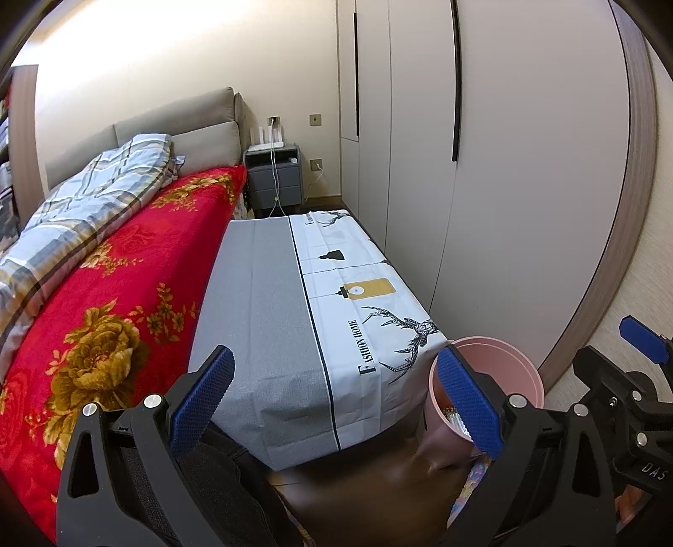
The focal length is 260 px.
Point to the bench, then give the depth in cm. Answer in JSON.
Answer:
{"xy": [274, 328], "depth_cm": 48.2}

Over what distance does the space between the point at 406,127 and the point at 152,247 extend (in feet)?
2.88

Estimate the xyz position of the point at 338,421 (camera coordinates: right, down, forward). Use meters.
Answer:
(0.003, 0.256, 0.400)

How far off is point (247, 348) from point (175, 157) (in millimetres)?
1388

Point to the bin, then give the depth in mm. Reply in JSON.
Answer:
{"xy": [496, 370], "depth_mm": 473}

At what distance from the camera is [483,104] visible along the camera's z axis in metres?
0.42

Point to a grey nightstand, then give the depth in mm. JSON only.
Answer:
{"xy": [276, 176], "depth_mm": 1437}

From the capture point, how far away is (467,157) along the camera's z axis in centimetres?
54.2

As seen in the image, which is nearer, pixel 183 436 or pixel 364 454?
pixel 183 436

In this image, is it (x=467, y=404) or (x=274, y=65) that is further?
(x=274, y=65)

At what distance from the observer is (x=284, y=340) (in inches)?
18.01

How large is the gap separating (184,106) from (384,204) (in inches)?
52.81

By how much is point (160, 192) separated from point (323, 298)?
41.27 inches

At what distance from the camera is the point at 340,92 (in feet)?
4.87

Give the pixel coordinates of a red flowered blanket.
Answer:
(109, 294)

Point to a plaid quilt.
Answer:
(84,210)

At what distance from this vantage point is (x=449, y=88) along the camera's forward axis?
19.98 inches

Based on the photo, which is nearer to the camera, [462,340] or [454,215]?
[462,340]

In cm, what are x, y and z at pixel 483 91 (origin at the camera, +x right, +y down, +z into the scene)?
(33.2, -41.5, 40.9)

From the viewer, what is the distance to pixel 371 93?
1007 mm

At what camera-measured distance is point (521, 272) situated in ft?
1.44

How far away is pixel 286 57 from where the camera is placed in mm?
1301
